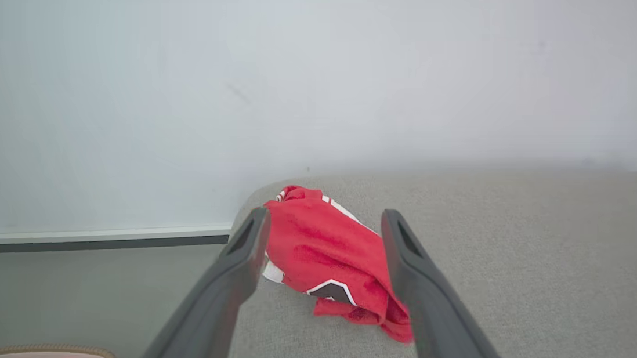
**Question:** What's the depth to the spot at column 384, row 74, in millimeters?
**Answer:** 464 millimeters

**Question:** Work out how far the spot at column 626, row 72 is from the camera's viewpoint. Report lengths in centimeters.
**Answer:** 45.4 centimeters

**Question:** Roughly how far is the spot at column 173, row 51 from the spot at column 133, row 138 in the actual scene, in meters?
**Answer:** 0.195 meters

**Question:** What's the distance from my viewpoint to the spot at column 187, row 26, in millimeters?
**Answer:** 418 millimeters

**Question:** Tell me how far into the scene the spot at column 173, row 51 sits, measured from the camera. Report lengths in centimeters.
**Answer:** 43.9 centimeters

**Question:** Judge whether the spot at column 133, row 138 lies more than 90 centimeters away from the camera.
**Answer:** no

